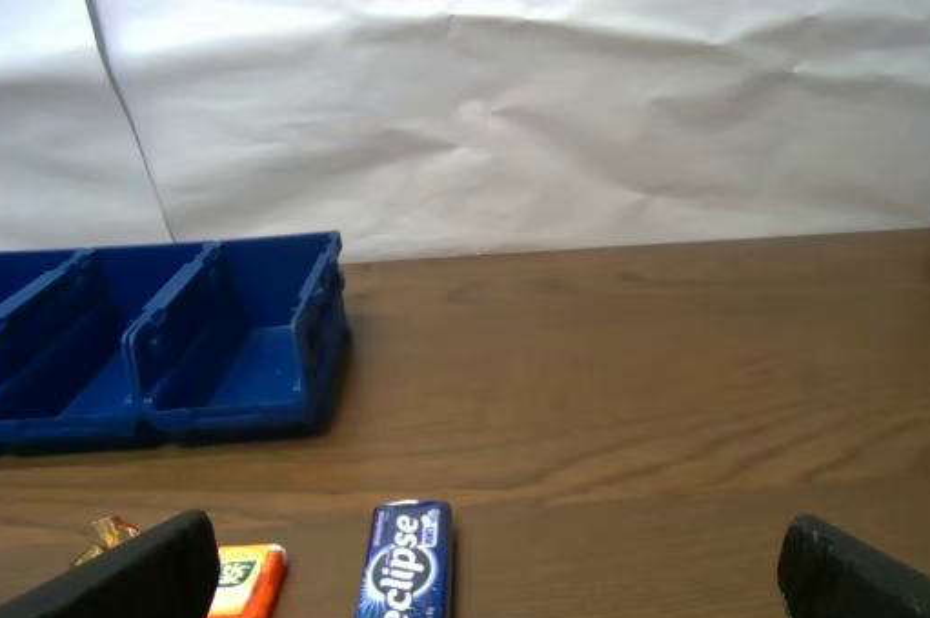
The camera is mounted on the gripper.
1. I need to line up with the blue pack at (406,582). How far sideways? Answer in inches. Answer in a sentence.
My estimate is 1.7 in left.
2. gripper cam: up or down to line up with the blue pack at (406,582)? Answer in a sentence.
Go down.
3. How far to go forward till I'm level with the blue pack at (406,582)? Answer in inches. Answer in a sentence.
It's 4.0 in.
